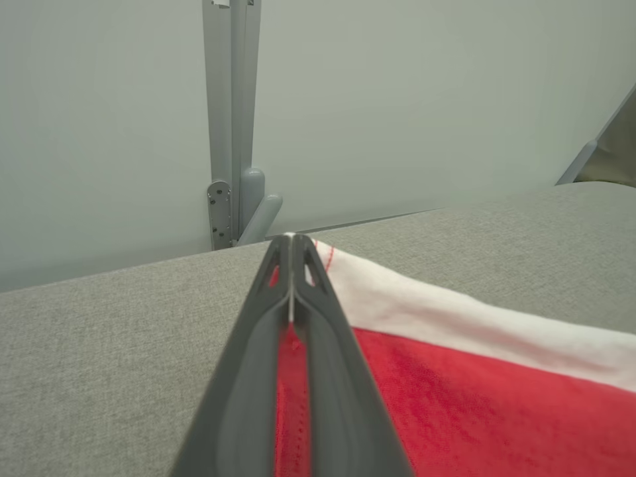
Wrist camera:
Measured from the camera, the closer of the spot at <12, 28> and the spot at <108, 371> is the spot at <108, 371>.
The difference in camera distance, the spot at <105, 112> minus the spot at <101, 360>, is 8 inches.
The depth at the spot at <260, 122> is 18 inches.
Straight-line distance, the spot at <322, 88> to the spot at <260, 122>: 4 inches.
The distance between the camera and the spot at <322, 88> comes out to 18 inches.
In camera coordinates, the spot at <328, 175> has a depth of 23 inches.
